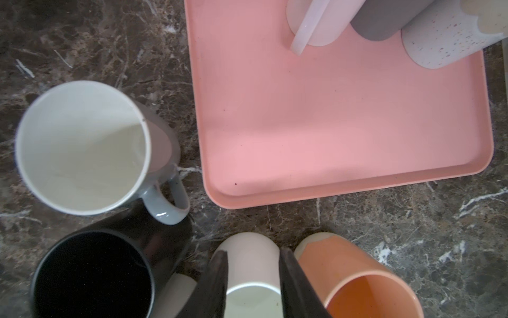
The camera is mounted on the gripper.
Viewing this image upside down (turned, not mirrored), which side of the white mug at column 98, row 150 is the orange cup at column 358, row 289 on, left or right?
left
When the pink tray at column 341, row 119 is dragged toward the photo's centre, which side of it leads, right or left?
left
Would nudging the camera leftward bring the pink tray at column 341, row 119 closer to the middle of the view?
no
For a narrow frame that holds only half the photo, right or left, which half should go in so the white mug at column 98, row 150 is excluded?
right
